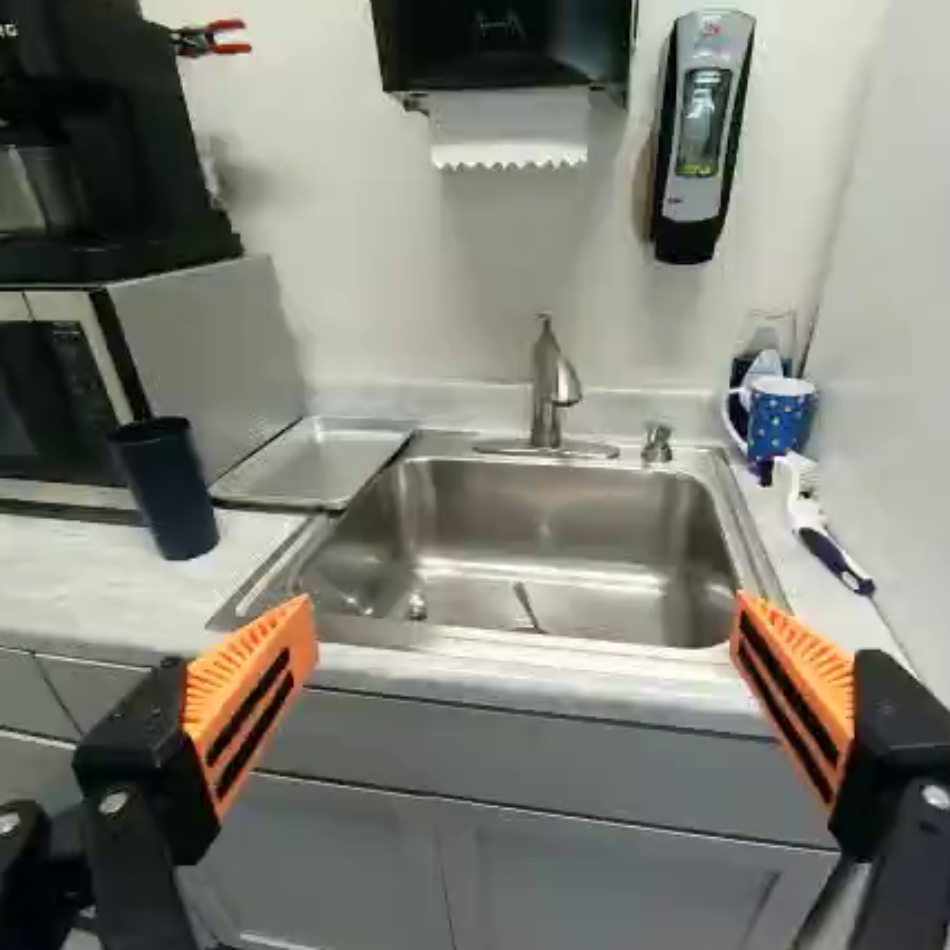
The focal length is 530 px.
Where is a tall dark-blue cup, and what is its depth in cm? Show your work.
Pixel: (167, 490)
Edge pixels: (141, 419), (200, 556)
Size in the image = √((200 − 141)² + (556 − 419)²) = 149 px
Physical size ≈ 18.3 cm
Depth = focal length × physical size ÷ size in the image = 530 × 18.3 ÷ 149 = 65.1 cm
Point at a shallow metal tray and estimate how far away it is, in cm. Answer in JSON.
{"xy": [317, 468], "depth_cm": 89.0}
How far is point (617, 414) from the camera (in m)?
0.973
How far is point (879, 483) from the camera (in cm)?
59.1
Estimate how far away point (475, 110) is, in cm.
64.2
